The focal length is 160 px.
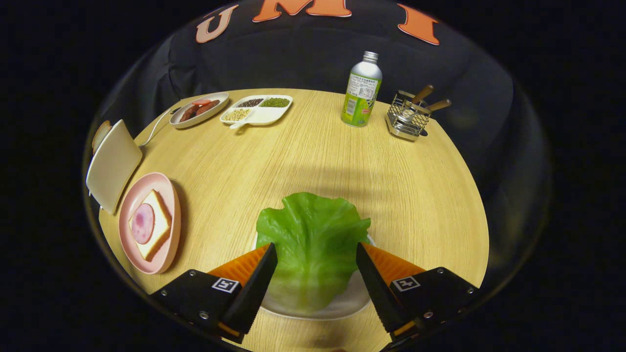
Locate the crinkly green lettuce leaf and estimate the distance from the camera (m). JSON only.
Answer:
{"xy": [313, 244], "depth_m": 0.144}

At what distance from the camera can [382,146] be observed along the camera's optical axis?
292mm

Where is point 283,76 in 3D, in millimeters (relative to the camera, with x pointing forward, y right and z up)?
(515, -143, 504)

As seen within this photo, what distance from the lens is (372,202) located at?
217 mm

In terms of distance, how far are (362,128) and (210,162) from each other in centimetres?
31.5

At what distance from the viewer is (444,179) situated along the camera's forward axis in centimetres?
25.8

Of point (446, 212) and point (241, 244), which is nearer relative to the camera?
point (241, 244)

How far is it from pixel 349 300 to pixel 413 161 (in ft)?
0.958

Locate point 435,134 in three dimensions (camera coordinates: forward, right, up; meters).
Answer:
(0.365, 0.352, 0.166)

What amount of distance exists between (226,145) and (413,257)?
381mm

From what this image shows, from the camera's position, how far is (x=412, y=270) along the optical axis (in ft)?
0.267

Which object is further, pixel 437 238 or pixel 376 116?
pixel 376 116

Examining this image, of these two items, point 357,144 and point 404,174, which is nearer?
point 404,174

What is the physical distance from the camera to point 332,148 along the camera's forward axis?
0.907 ft

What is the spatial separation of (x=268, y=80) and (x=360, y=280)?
802 millimetres

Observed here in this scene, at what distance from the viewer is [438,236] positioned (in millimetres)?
184

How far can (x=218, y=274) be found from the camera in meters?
0.076

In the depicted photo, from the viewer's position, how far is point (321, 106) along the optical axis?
371mm
